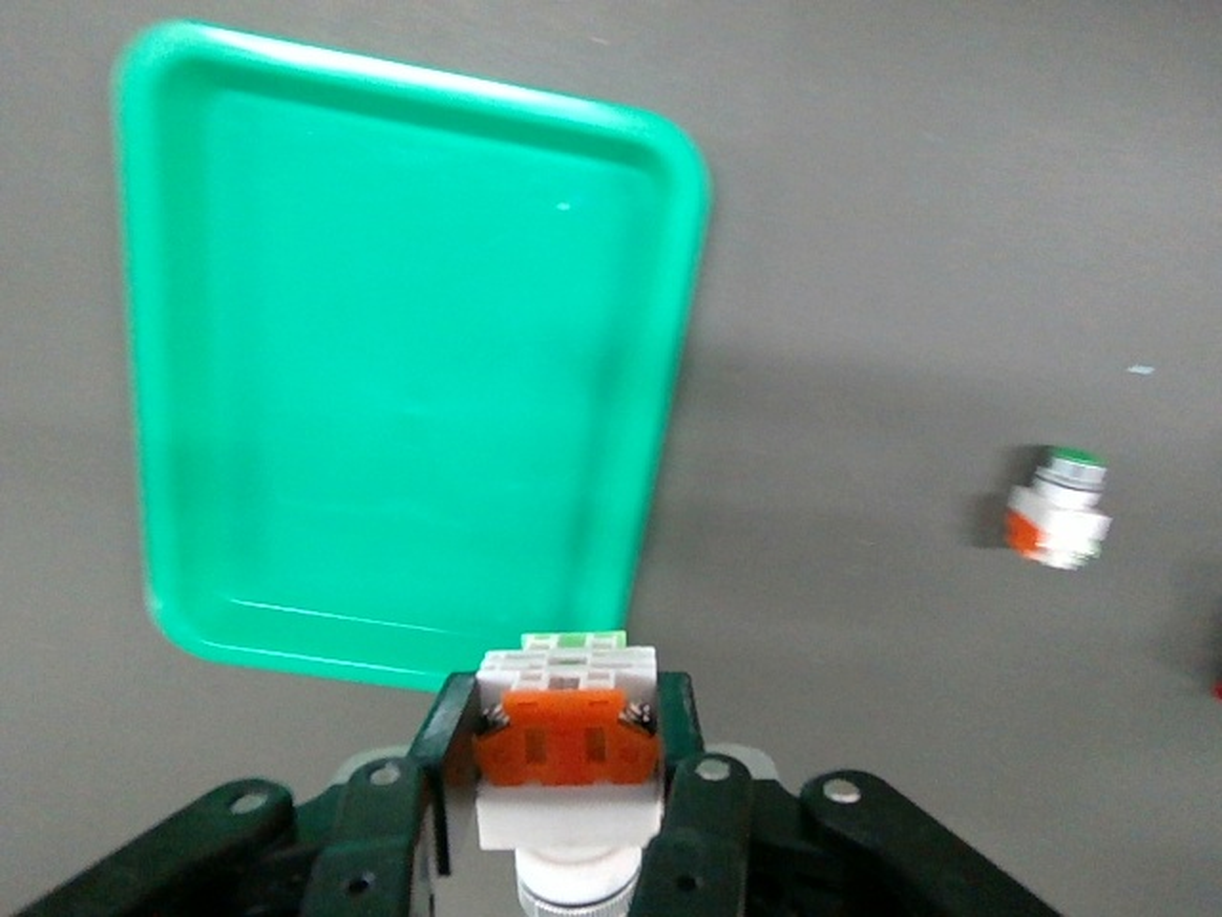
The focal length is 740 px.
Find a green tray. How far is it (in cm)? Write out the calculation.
Location: (401, 362)
Edge pixels: (309, 675), (427, 70)
Size in pixels = √((427 - 309)² + (675 - 70)²) = 616 px
True size ≈ 33.2 cm
Depth = focal length × true size / size in pixels = 740 × 33.2 / 616 = 39.9 cm
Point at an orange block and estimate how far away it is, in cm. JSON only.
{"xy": [569, 747], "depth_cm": 14.1}
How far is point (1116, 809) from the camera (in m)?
0.525
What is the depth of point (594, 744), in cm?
14.1
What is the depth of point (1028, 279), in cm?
38.6
